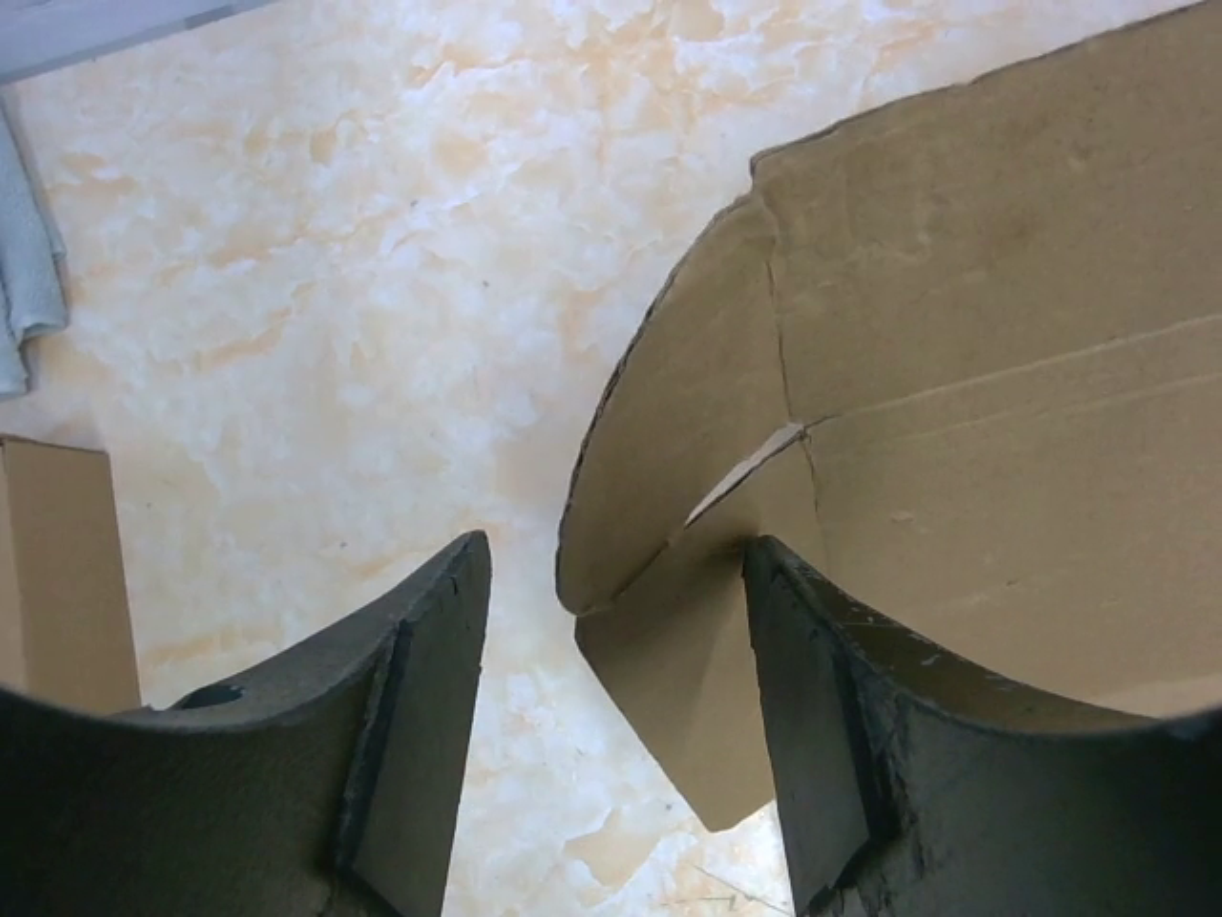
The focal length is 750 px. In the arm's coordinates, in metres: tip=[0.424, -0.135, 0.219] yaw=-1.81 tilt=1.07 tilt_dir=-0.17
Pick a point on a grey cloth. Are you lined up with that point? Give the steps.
Grey cloth: at (31, 297)
Spot straight below the gripper: (682, 583)
Error right in the picture ≈ -0.323 m
Error up in the picture ≈ 0.142 m
Picture right, in the arm's axes = (cos(yaw), sin(yaw)) = (cos(-1.81), sin(-1.81)) = (-0.237, -0.972)
Picture up, in the arm's axes = (-sin(yaw), cos(yaw)) = (0.972, -0.237)
Move = error right · picture right + error up · picture up = -0.323 · (-0.237, -0.972) + 0.142 · (0.972, -0.237) = (0.215, 0.280) m
Target = tip + move = (0.424, -0.135) + (0.215, 0.280) = (0.639, 0.145) m
Distance to move = √(0.215² + 0.280²) = 0.353 m
Lined up (within 0.02 m)? 0.353 ≥ 0.02, so no
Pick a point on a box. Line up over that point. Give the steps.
Box: at (65, 625)
Spot straight below the gripper: (682, 583)
Error right in the picture ≈ -0.269 m
Error up in the picture ≈ -0.019 m
Picture right, in the arm's axes = (cos(yaw), sin(yaw)) = (cos(-1.81), sin(-1.81)) = (-0.237, -0.972)
Picture up, in the arm's axes = (-sin(yaw), cos(yaw)) = (0.972, -0.237)
Move = error right · picture right + error up · picture up = -0.269 · (-0.237, -0.972) + (-0.019) · (0.972, -0.237) = (0.045, 0.266) m
Target = tip + move = (0.424, -0.135) + (0.045, 0.266) = (0.469, 0.131) m
Distance to move = √(0.045² + 0.266²) = 0.270 m
Lined up already (within 0.02 m)? 0.270 ≥ 0.02, so no
